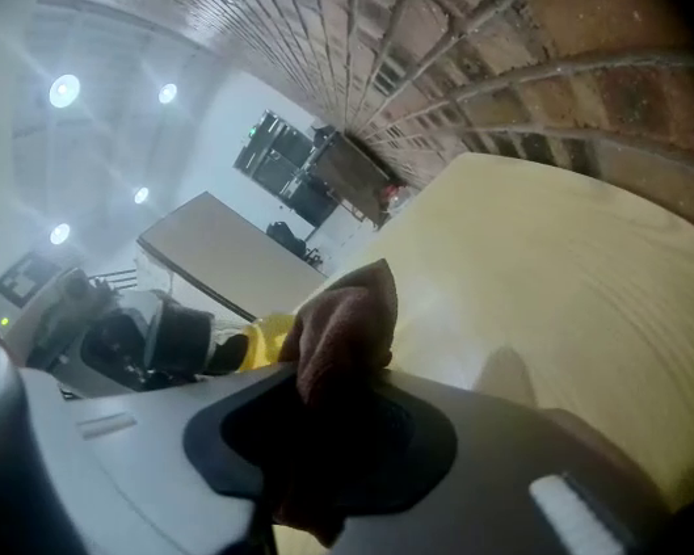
Input: What's the camera depth reading for point (486, 188)? Use a full sentence.
Output: The distance between the camera and point (486, 188) comes out to 0.22 m.
Input: Please estimate how far point (266, 131) lies from point (285, 179). Use a full sentence.
Output: Between point (266, 131) and point (285, 179), the distance is 1.32 m.
Input: Find a dark brown cloth. Give the pixel, then the depth in metres.
Output: (344, 322), 0.09 m
